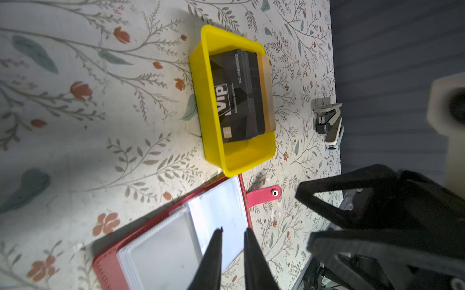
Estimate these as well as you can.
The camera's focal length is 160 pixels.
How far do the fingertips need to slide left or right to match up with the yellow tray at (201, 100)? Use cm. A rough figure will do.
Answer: 3 centimeters to the left
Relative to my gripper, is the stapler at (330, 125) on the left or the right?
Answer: right
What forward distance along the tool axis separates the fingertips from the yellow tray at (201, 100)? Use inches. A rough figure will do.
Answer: 4 inches
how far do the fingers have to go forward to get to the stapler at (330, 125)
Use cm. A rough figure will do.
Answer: 33 centimeters
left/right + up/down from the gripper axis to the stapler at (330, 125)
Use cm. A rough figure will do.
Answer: 25 centimeters to the right; 6 centimeters down
